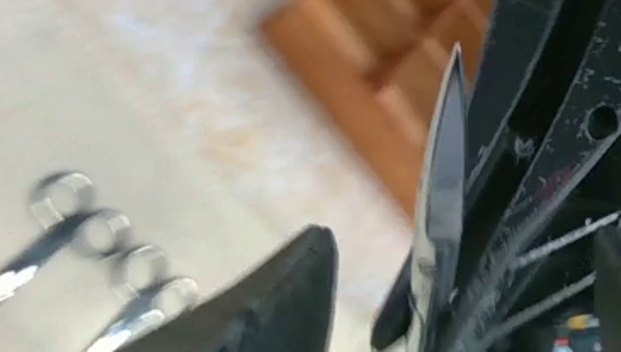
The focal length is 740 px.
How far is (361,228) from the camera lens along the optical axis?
545 mm

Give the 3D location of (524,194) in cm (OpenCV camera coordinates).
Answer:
(5.5, 0.5, 18.5)

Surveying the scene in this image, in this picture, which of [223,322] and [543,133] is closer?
[223,322]

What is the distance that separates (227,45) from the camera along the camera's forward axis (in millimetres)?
519

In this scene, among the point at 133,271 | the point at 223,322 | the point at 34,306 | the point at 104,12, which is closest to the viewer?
the point at 223,322

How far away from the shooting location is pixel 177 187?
0.463m

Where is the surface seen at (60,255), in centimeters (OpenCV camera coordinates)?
(-12.4, 4.0, 41.1)

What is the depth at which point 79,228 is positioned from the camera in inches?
16.63

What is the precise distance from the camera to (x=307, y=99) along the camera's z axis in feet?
1.808

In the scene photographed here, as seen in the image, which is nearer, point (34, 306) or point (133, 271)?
point (34, 306)

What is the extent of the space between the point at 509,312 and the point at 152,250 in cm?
27.7

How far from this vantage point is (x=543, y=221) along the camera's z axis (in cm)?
18.6

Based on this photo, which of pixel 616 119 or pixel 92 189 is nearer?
pixel 616 119

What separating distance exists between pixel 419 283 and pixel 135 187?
0.294m

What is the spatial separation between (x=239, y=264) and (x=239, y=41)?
15.8cm

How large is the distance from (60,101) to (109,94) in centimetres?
2.9

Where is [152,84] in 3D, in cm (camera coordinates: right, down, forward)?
(-9.3, -5.7, 47.7)

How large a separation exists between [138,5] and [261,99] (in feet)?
0.321

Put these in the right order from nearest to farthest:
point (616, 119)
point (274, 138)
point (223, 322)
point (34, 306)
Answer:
point (223, 322) < point (616, 119) < point (34, 306) < point (274, 138)

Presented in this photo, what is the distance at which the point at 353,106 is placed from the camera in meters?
0.537

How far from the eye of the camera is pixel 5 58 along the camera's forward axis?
425mm

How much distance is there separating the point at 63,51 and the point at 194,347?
385mm

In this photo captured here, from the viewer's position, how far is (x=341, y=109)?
0.544 meters
